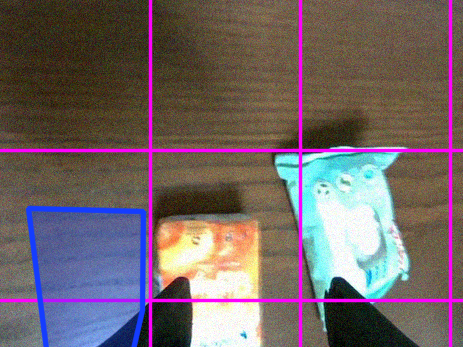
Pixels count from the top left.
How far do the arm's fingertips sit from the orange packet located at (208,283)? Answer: ~7.2 cm
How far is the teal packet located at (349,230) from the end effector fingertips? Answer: ~11.8 cm
